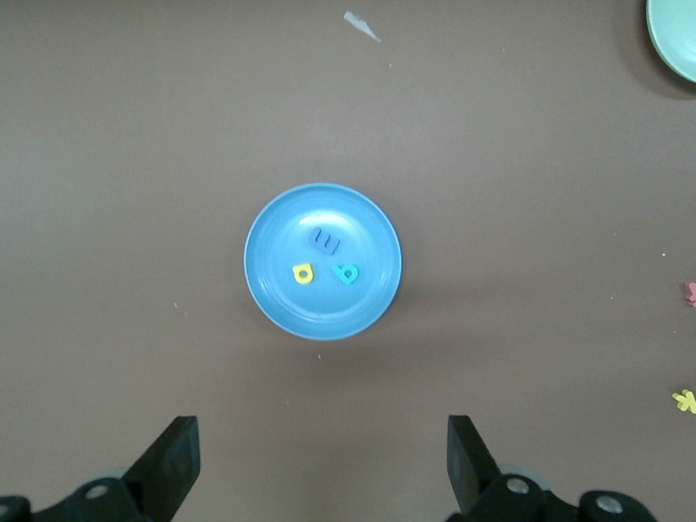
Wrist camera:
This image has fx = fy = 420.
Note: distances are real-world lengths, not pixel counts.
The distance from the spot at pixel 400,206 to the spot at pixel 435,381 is 9.4 inches.
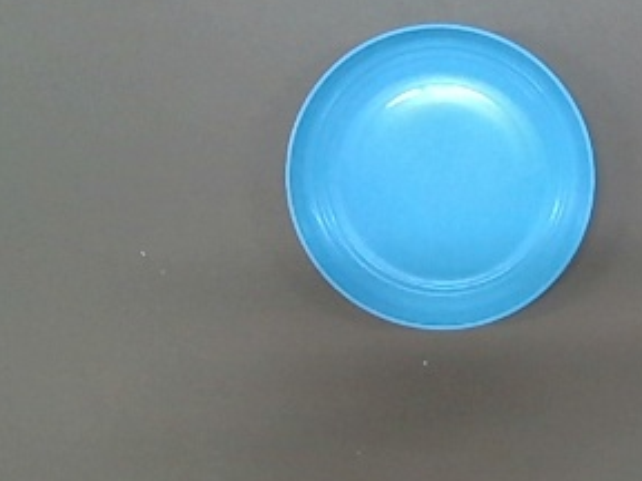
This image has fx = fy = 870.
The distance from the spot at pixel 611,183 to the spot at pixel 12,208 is 16.0 inches.
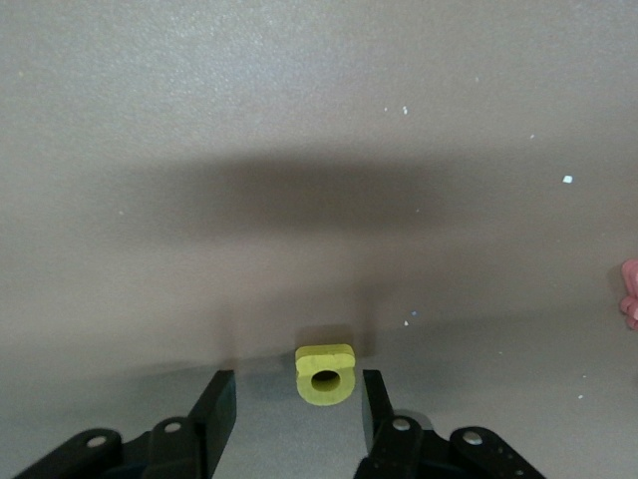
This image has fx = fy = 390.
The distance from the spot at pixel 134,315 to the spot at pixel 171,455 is 2.7 inches.
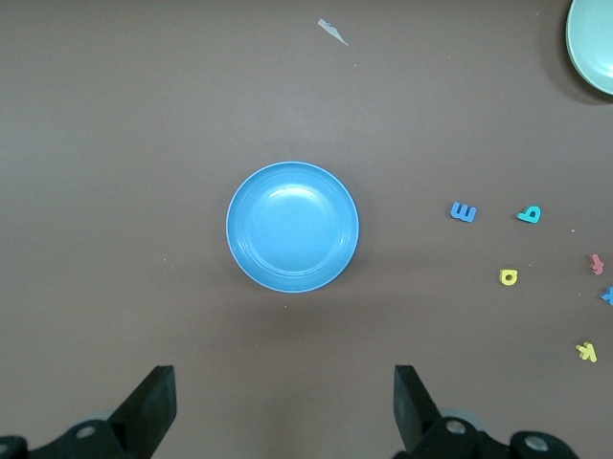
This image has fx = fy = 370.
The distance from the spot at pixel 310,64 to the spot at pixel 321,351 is 17.6 inches.
